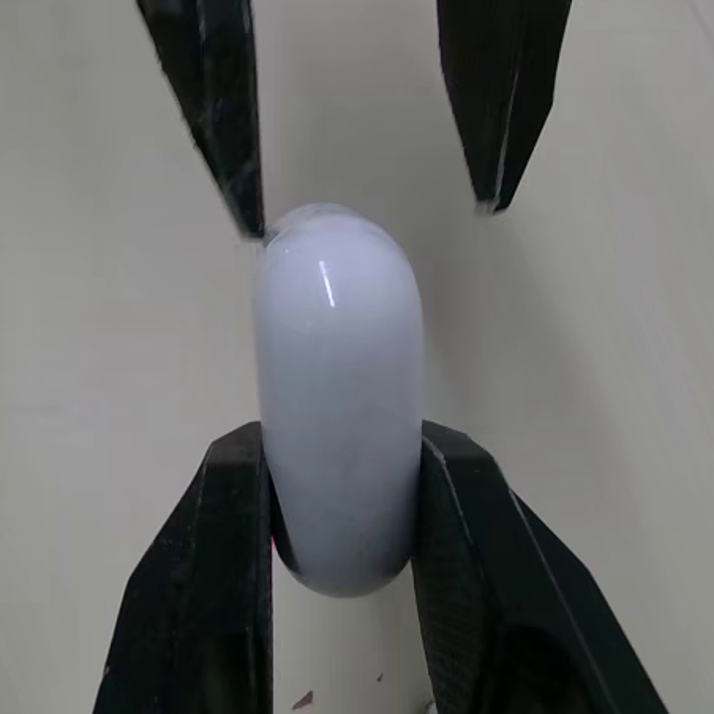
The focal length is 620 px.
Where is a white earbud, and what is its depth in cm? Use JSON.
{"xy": [338, 307], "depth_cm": 6.9}
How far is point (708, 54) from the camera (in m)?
0.266
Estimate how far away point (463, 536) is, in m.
0.064
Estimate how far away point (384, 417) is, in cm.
7.2
